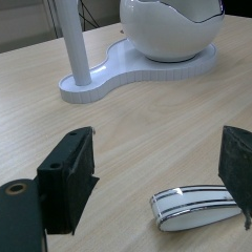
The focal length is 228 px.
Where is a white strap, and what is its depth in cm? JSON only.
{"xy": [192, 206], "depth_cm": 12.2}
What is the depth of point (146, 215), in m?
0.140
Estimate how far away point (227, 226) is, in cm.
13.1
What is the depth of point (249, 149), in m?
0.078
